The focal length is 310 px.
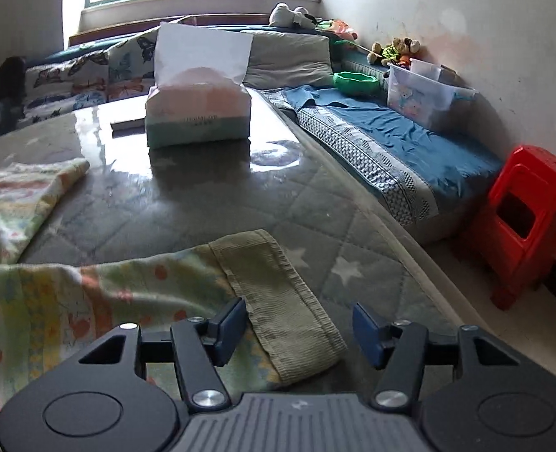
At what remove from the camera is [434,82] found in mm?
1205

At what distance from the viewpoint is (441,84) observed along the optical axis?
118.0cm

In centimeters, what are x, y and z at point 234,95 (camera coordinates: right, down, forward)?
(-5.0, -14.6, 32.3)

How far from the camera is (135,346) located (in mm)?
75

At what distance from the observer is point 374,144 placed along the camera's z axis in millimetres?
1122

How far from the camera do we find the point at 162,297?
0.503 ft

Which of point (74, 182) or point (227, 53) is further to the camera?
point (227, 53)

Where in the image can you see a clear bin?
(419, 96)

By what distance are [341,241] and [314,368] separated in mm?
112

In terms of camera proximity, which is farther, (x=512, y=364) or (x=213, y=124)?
(x=213, y=124)

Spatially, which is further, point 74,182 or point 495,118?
point 495,118

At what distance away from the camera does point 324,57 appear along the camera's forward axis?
1829mm

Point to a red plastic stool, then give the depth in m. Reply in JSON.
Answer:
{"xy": [524, 224], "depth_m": 0.897}

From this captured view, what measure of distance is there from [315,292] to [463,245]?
1.230 metres

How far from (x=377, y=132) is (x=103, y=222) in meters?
1.204

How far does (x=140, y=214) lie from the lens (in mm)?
240

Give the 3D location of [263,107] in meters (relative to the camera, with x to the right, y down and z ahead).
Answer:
(-0.025, -0.185, 0.459)

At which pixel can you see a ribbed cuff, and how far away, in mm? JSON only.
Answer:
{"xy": [283, 303], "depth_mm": 157}

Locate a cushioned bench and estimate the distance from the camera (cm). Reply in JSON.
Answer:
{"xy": [383, 143], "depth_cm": 112.9}

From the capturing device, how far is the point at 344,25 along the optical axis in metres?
1.964

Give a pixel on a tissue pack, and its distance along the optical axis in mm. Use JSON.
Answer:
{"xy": [198, 110], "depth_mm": 316}

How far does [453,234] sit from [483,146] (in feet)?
1.739
